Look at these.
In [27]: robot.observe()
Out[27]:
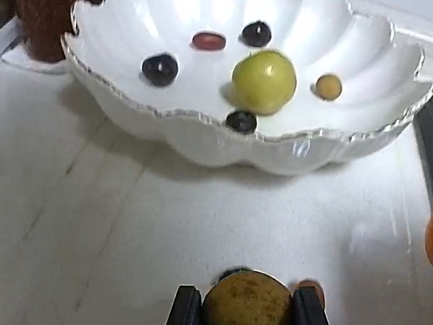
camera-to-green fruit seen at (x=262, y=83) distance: 29.0 centimetres.
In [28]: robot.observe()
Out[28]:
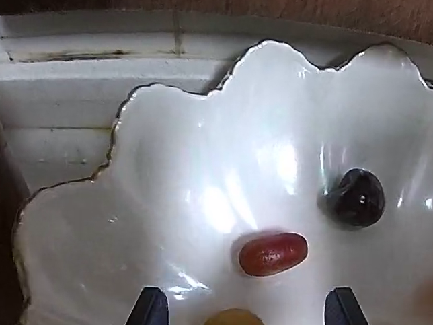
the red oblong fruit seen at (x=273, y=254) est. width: 1.9 centimetres.
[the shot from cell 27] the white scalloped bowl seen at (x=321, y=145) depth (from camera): 21.7 centimetres.
